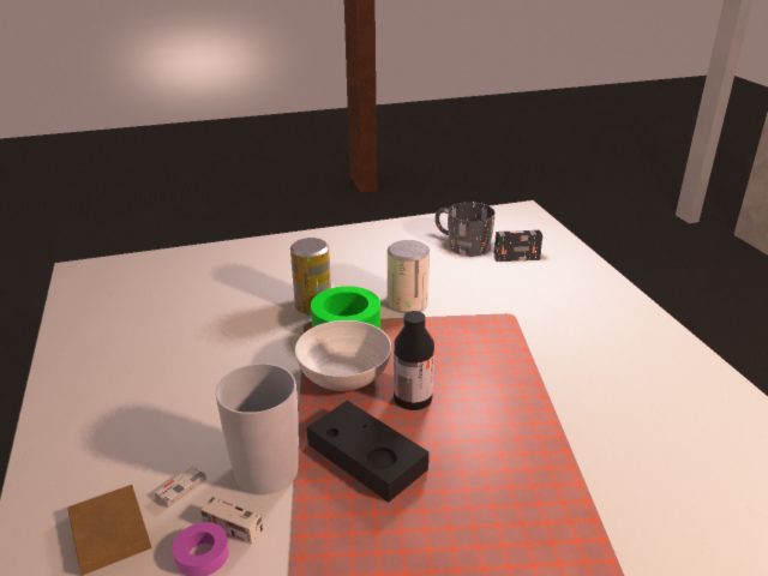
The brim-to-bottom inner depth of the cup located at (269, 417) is 13 cm.
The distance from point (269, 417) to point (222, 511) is 13 cm.
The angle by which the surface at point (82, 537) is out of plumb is 90°.
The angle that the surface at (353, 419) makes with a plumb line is 90°.
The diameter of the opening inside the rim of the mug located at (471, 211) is 9 cm.
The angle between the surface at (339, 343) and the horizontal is 51°.
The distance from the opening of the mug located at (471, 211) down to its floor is 8 cm.
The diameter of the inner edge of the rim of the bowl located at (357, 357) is 14 cm.
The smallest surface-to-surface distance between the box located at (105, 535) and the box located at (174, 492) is 2 cm.
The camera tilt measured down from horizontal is 31°.
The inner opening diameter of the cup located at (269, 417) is 9 cm.
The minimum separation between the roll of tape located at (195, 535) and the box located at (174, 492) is 6 cm.
